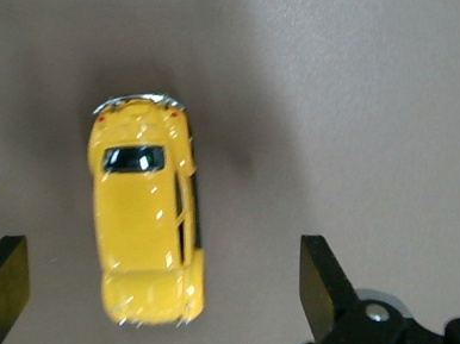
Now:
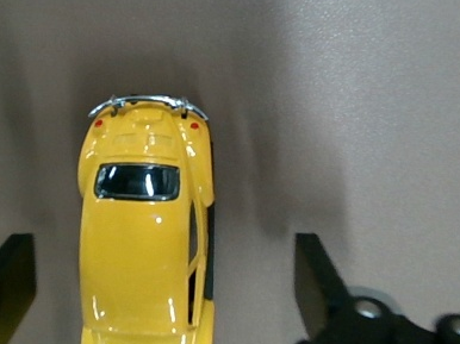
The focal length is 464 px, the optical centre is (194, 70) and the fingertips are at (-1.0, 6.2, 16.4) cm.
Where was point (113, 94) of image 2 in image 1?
[111, 95]
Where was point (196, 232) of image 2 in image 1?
[180, 194]
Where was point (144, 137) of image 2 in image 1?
[137, 126]
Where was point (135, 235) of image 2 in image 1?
[134, 201]
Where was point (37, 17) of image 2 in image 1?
[47, 28]
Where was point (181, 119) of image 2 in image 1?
[164, 110]
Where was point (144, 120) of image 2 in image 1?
[136, 113]
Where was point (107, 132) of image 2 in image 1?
[108, 125]
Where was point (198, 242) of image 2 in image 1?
[183, 202]
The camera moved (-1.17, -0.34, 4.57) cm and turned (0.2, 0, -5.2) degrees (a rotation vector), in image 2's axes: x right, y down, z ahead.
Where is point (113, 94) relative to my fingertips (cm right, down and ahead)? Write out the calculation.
Same point in image 1: (111, 95)
Lens distortion: small
With the camera's turn undone = (111, 95) rotated by (-0.2, 0, 5.2) degrees = (109, 89)
Shift in y = 89 - 94 = -5 px, too small to triangulate
Depth by eye ≈ 16.8 cm
Right of the camera = (x - centre x) * depth / focal length = (113 - 194) * 16.8 / 464 = -2.9 cm
Down from the camera = (y - centre y) * depth / focal length = (94 - 70) * 16.8 / 464 = 0.9 cm
Offset = (right, down, depth) - fingertips = (-2.9, 0.9, 16.8) - (-1.0, 6.2, 16.4) = (-1.9, -5.3, 0.4) cm
Is that point where the fingertips would close? no
